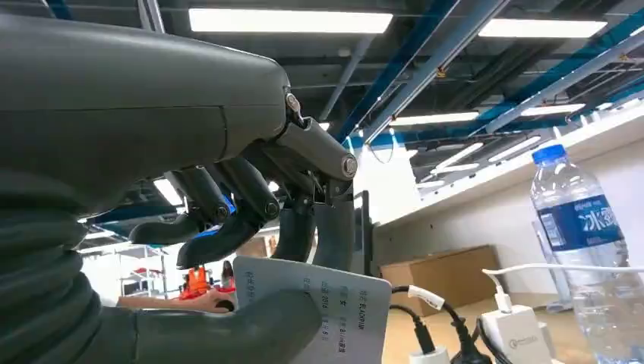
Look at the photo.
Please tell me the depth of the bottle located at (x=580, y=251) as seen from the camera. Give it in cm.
Roughly 32.1 cm.
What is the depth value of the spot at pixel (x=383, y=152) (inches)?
I'd say 186.8 in.
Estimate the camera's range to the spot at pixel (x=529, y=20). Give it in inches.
Somewhere near 107.2 in.
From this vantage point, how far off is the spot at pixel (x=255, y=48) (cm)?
About 312.3 cm from the camera.
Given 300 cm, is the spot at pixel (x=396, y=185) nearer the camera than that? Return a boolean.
false
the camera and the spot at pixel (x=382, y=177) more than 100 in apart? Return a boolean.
true
